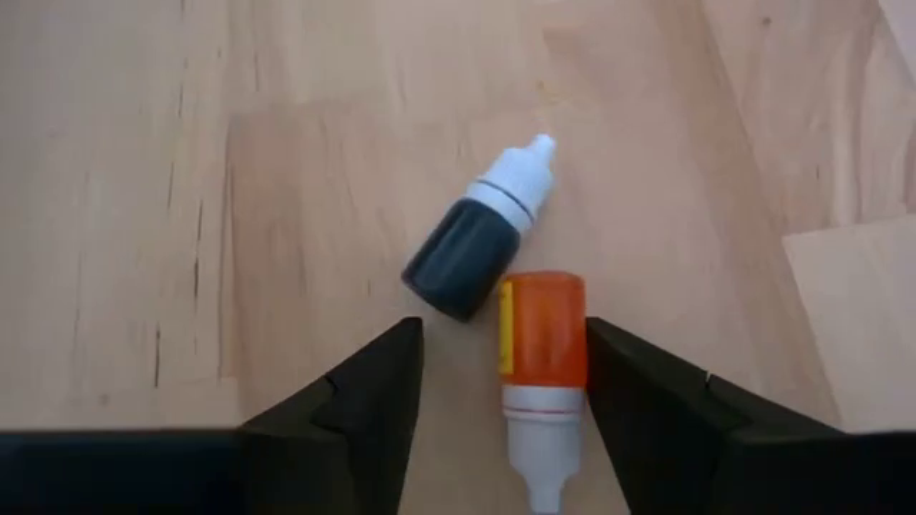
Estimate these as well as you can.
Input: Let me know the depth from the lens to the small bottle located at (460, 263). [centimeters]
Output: 9.7 cm
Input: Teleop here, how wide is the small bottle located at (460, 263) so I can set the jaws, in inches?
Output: 0.6 in
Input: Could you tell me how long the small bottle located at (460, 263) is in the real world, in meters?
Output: 0.047 m
